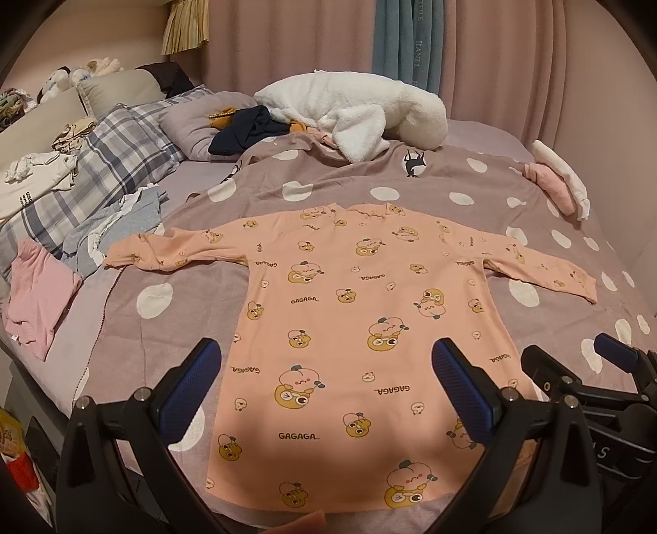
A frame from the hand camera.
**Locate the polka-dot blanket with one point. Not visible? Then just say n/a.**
column 173, row 288

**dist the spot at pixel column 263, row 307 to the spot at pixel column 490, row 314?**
Going straight from the spot at pixel column 263, row 307 to the spot at pixel column 490, row 314 covers 11.2 inches.

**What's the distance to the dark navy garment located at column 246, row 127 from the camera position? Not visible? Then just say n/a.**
The camera depth at the dark navy garment located at column 246, row 127 is 24.1 inches.

